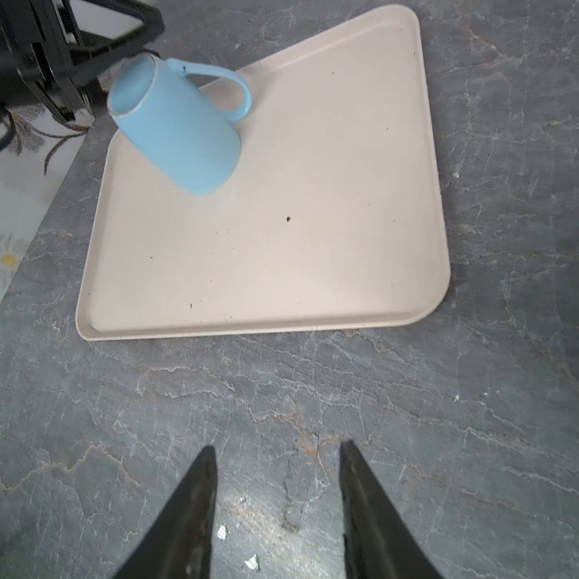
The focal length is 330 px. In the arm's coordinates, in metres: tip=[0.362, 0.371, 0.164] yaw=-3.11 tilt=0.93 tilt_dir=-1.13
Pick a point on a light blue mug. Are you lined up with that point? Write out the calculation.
Light blue mug: pixel (168, 117)
Spot straight below the gripper: (377, 433)
Gap right in the image ≈ -0.134 m
Gap up in the image ≈ 0.235 m
Image right, in the arm's axes = (cos(yaw), sin(yaw)) = (cos(-3.11), sin(-3.11)) = (-1.000, -0.032)
Image up, in the arm's axes = (-sin(yaw), cos(yaw)) = (0.032, -1.000)
Move = gap right · image right + gap up · image up = -0.134 · (-1.000, -0.032) + 0.235 · (0.032, -1.000) = (0.142, -0.231) m
New position = tip + move = (0.362, 0.371) + (0.142, -0.231) = (0.504, 0.140) m
Distance to move = √(0.142² + (-0.231)²) = 0.271 m
Lined up (within 0.02 m)? 0.271 ≥ 0.02, so no
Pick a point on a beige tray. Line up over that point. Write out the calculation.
Beige tray: pixel (312, 246)
Spot straight below the gripper: (377, 433)
Gap right in the image ≈ -0.037 m
Gap up in the image ≈ 0.134 m
Image right, in the arm's axes = (cos(yaw), sin(yaw)) = (cos(-3.11), sin(-3.11)) = (-1.000, -0.032)
Image up, in the arm's axes = (-sin(yaw), cos(yaw)) = (0.032, -1.000)
Move = gap right · image right + gap up · image up = -0.037 · (-1.000, -0.032) + 0.134 · (0.032, -1.000) = (0.041, -0.133) m
New position = tip + move = (0.362, 0.371) + (0.041, -0.133) = (0.403, 0.238) m
Distance to move = √(0.041² + (-0.133)²) = 0.139 m
Lined up to begin with (within 0.02 m)? 0.139 ≥ 0.02, so no
